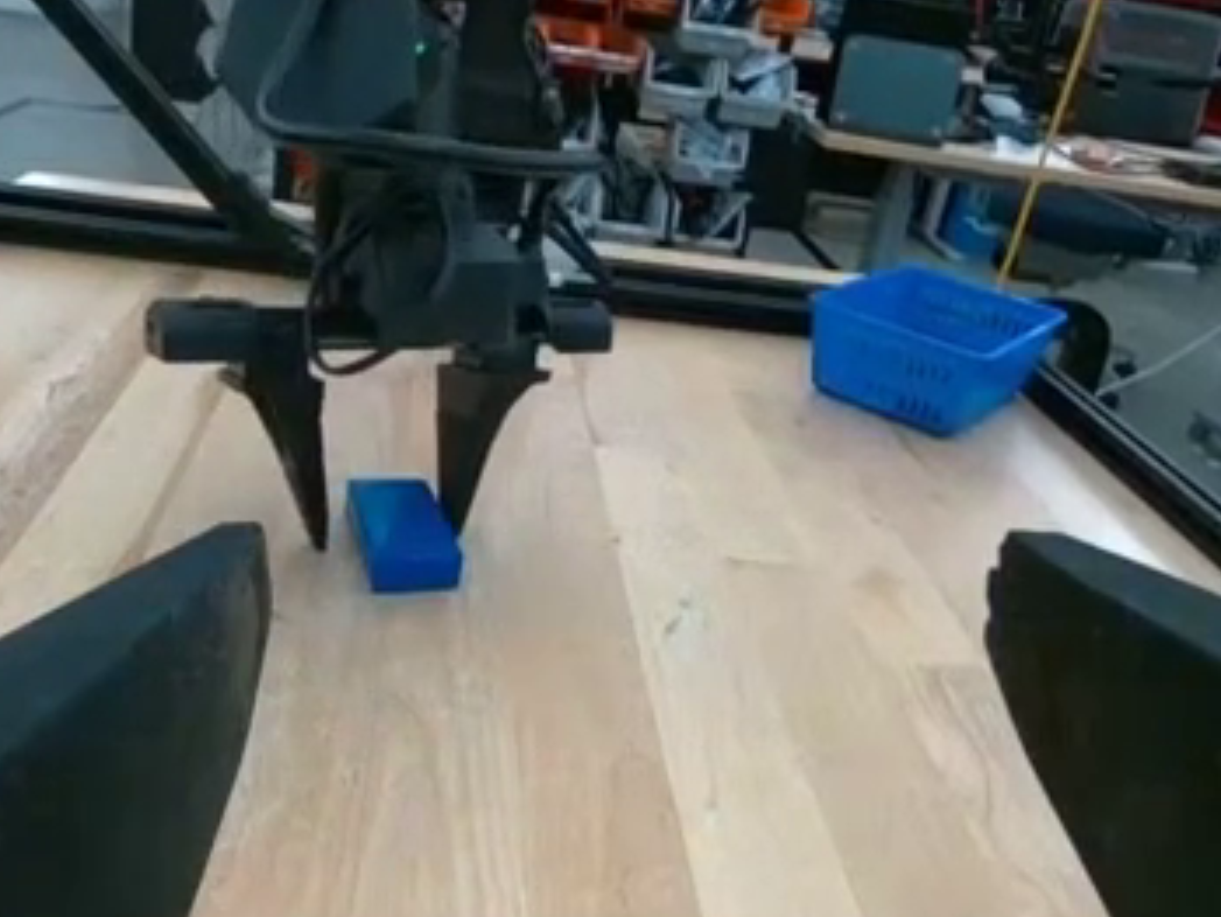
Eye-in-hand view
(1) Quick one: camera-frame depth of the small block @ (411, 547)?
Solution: 43.6 cm
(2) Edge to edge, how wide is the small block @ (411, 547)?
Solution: 3.8 cm
